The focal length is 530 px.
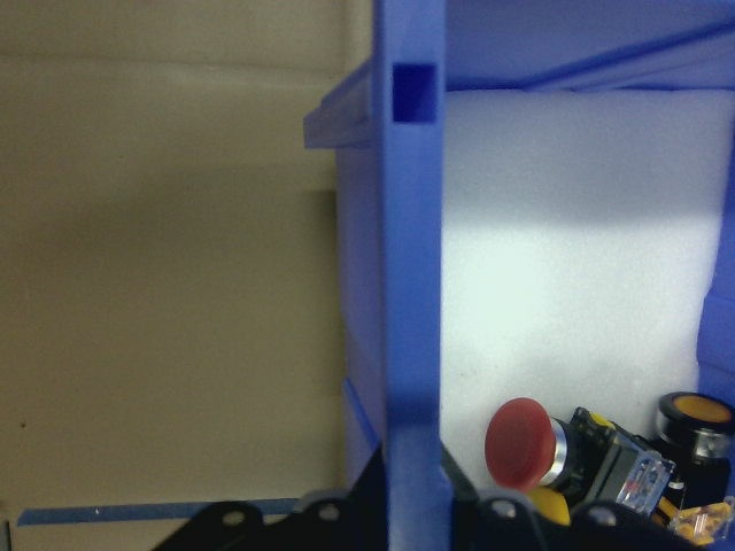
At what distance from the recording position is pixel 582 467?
0.750 ft

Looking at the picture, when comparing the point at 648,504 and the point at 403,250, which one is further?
the point at 648,504

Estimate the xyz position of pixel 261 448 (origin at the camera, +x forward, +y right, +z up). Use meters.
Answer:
(0.307, -0.064, -0.100)

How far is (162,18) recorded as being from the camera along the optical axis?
0.263 m

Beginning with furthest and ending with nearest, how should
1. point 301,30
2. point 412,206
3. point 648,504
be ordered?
point 301,30 → point 648,504 → point 412,206

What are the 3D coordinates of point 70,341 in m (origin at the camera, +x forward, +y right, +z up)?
(0.280, -0.159, -0.035)

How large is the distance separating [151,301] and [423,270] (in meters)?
0.230

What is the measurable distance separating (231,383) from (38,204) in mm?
135

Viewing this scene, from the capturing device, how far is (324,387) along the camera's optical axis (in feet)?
1.003

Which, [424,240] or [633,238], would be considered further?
[633,238]

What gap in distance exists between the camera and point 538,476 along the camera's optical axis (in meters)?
0.221

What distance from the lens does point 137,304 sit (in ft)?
0.924

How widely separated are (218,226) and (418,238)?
0.696 ft

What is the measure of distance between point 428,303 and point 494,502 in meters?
0.054

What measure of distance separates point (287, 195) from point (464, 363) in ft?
0.419

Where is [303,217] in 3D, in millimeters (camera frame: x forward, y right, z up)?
(287, -37, 31)

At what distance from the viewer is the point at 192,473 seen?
30.3 centimetres

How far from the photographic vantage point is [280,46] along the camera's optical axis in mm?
273

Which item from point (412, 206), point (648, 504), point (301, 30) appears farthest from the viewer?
point (301, 30)

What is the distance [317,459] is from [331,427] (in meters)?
0.021

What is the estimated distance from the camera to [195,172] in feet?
0.905

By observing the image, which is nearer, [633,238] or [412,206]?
[412,206]

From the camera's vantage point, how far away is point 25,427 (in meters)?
0.285
